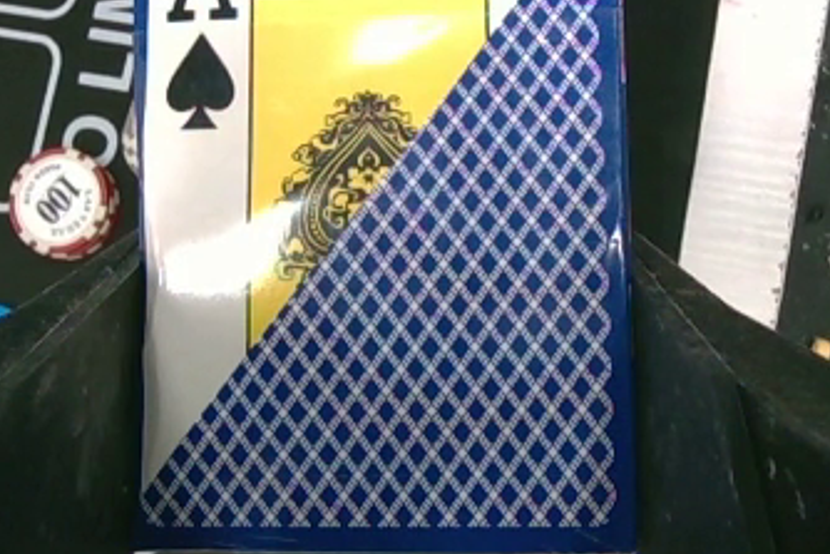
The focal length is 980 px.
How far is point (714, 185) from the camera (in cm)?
34.7
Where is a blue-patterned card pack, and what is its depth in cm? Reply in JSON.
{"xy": [386, 167], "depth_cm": 12.3}
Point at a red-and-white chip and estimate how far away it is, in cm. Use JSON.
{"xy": [65, 197], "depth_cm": 36.7}
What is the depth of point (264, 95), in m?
0.13
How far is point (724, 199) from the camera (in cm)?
34.6
